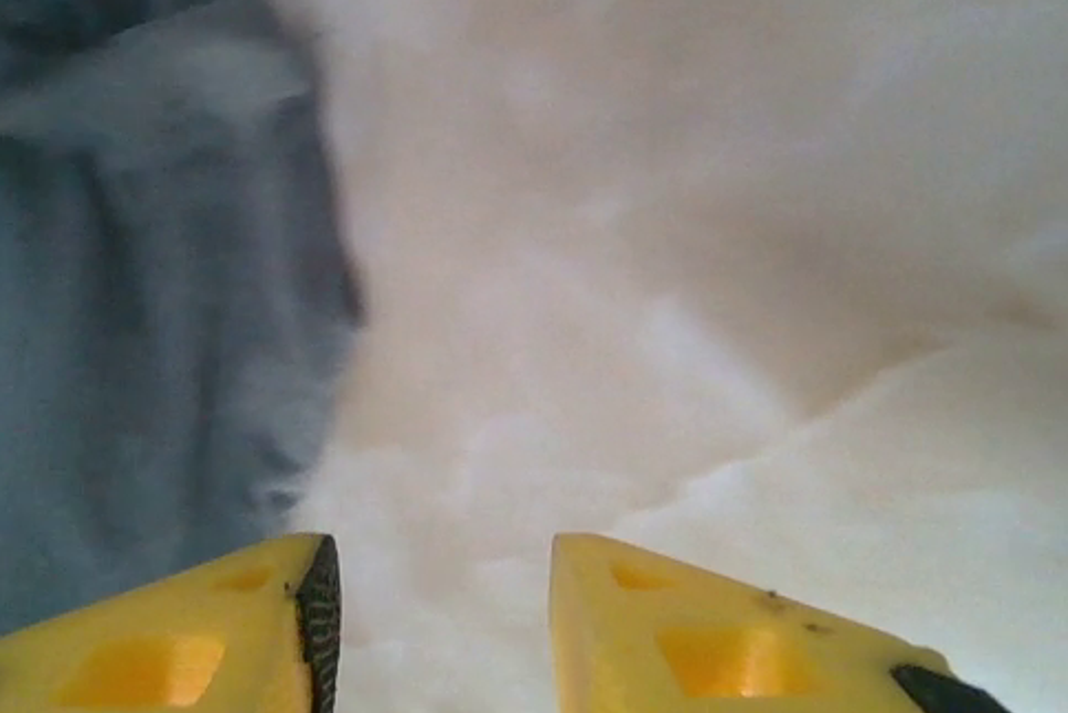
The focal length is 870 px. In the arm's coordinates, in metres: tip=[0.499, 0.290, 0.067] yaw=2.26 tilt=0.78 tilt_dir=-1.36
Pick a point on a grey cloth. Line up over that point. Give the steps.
Grey cloth: pixel (95, 107)
Spot straight below the gripper: (653, 453)
Gap right in the picture ≈ -0.132 m
Gap up in the picture ≈ 0.054 m
Picture right, in the arm's axes = (cos(yaw), sin(yaw)) = (cos(2.26), sin(2.26)) = (-0.636, 0.772)
Picture up, in the arm's axes = (-sin(yaw), cos(yaw)) = (-0.772, -0.636)
Move = gap right × picture right + gap up × picture up = -0.132 × (-0.636, 0.772) + 0.054 × (-0.772, -0.636) = (0.042, -0.136) m
Target = tip + move = (0.499, 0.290) + (0.042, -0.136) = (0.541, 0.154) m
Length of the move = √(0.042² + (-0.136)²) = 0.142 m
Already lined up (within 0.02 m)? 0.142 ≥ 0.02, so no
